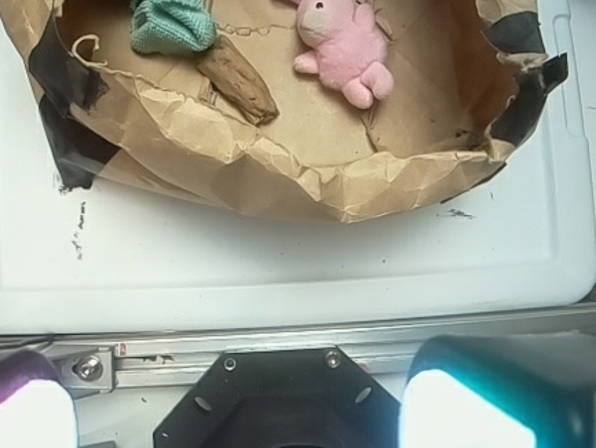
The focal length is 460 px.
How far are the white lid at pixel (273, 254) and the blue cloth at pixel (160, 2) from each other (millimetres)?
162

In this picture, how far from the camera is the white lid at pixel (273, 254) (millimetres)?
283

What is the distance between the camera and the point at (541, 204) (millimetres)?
309

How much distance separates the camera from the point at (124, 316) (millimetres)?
270

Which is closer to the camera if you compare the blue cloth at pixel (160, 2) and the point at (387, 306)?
blue cloth at pixel (160, 2)

